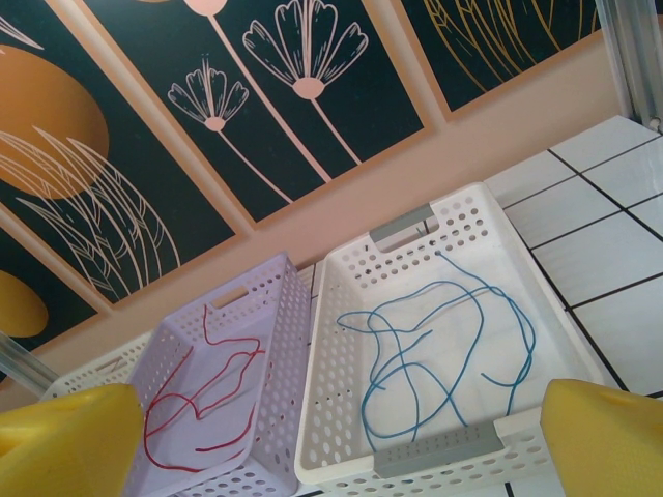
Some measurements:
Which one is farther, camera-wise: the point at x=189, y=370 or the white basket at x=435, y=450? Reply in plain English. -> That's the point at x=189, y=370.
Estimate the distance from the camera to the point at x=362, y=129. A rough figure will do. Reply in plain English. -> Estimated at 0.60 metres.
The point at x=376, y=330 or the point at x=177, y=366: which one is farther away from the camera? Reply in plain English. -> The point at x=177, y=366 is further.
